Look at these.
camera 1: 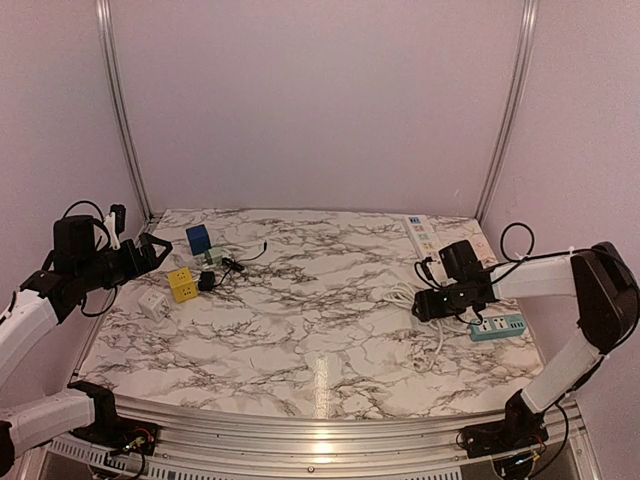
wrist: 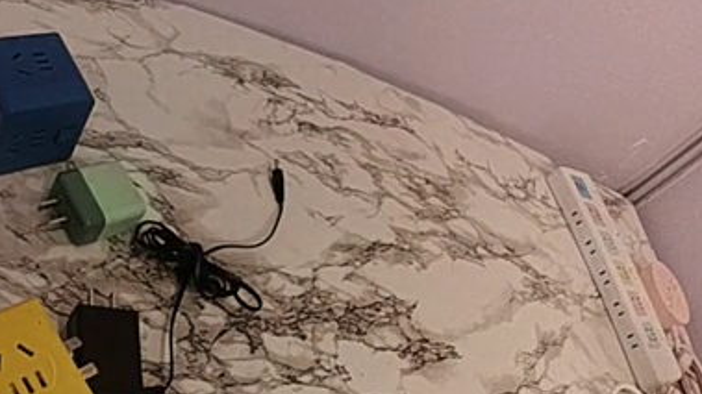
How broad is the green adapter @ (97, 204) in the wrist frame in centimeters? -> 5.6cm.
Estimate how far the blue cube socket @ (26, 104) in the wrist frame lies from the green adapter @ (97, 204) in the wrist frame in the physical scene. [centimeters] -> 7.0cm.
